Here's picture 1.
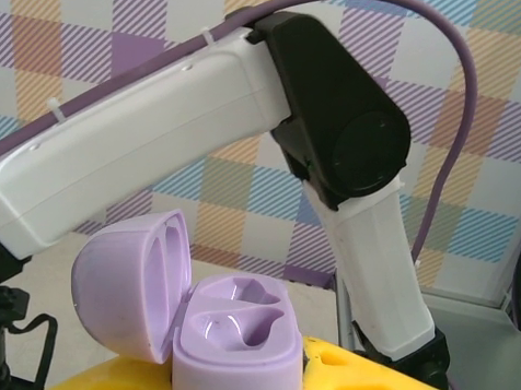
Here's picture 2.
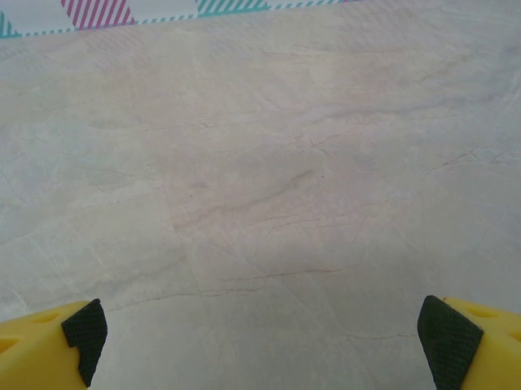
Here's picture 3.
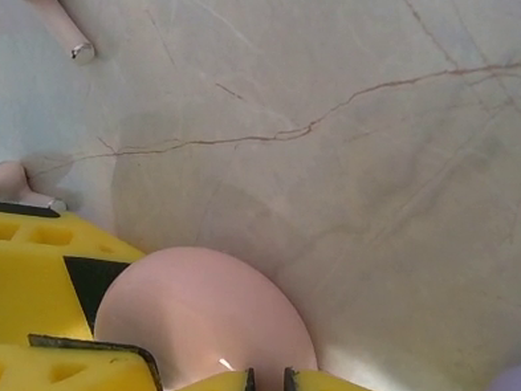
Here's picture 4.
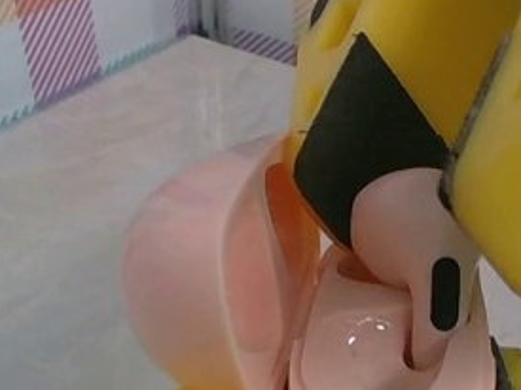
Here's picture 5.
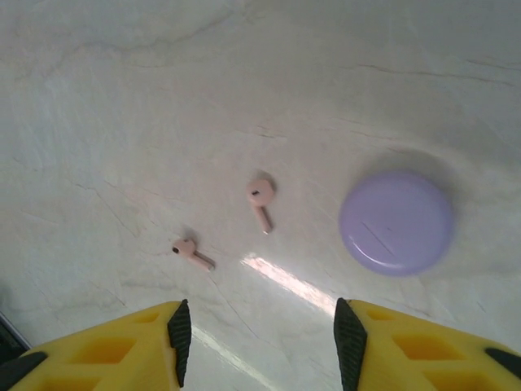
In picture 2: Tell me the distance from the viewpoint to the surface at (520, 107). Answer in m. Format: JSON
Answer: {"value_m": 0.220}
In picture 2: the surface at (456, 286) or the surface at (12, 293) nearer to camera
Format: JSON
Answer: {"value": "surface at (456, 286)"}
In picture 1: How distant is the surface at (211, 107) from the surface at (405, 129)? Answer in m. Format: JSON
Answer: {"value_m": 0.119}
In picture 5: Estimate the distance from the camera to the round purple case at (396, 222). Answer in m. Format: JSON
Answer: {"value_m": 0.141}
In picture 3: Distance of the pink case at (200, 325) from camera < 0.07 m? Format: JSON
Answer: {"value": false}
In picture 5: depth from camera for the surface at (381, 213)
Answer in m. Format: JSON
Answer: {"value_m": 0.144}
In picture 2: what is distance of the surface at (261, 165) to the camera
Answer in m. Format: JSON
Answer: {"value_m": 0.219}
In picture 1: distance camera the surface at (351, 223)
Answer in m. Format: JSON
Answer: {"value_m": 0.305}
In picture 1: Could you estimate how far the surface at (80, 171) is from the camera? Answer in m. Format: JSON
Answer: {"value_m": 0.230}
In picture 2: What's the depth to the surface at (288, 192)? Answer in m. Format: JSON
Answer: {"value_m": 0.202}
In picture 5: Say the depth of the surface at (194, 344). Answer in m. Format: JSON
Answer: {"value_m": 0.241}
